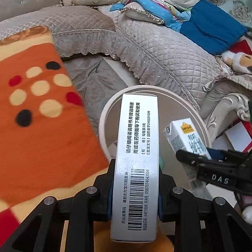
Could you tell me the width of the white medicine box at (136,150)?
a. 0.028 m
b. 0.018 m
a

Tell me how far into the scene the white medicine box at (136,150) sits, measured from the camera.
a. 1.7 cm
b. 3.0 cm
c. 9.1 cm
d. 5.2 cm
c

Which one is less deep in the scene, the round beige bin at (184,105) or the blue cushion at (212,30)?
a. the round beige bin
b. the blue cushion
a

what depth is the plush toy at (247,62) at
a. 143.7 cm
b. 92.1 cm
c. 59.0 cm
c

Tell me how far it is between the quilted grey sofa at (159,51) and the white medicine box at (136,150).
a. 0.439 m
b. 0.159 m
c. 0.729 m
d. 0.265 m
c

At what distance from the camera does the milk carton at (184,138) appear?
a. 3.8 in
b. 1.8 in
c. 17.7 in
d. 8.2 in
d

